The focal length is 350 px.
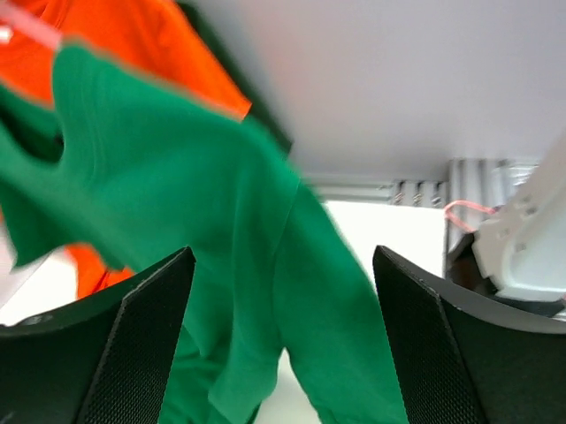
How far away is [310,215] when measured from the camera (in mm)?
119

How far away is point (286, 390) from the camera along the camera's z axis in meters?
0.39

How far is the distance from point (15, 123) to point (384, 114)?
18.88 inches

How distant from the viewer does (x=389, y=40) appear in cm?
46.8

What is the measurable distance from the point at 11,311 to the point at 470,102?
820mm

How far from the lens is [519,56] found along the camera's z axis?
0.44 metres

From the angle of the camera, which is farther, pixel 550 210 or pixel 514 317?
pixel 550 210

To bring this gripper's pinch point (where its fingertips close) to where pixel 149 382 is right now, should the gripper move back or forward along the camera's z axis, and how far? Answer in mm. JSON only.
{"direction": "back", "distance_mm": 45}

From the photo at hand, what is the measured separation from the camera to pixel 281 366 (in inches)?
16.20

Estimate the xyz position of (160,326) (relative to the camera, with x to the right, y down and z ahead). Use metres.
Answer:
(-0.042, 0.037, 0.114)

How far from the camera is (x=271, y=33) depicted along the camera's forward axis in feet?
1.67

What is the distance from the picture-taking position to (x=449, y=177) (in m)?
0.58

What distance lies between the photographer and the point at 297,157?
678mm

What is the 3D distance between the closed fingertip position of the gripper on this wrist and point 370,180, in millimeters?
507

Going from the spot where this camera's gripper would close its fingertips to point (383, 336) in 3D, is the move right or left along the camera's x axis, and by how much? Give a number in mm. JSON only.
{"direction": "right", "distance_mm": 42}

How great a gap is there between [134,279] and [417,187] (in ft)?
1.80

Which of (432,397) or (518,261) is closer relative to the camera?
(432,397)

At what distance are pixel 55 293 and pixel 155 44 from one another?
17.88 inches

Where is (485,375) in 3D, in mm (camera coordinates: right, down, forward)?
(40, 33, 69)

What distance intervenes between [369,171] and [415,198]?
0.11 m

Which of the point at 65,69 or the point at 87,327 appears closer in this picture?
the point at 87,327

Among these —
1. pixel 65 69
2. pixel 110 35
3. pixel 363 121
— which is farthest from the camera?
pixel 363 121

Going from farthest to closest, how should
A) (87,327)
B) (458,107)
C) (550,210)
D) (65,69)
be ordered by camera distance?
(458,107), (550,210), (65,69), (87,327)

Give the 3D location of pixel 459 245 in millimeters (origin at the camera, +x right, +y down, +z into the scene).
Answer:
(155, 27, 307)

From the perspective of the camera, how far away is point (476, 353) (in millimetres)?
72

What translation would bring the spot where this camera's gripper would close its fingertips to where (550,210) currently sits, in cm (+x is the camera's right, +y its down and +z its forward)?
(16.4, -2.0, 6.0)
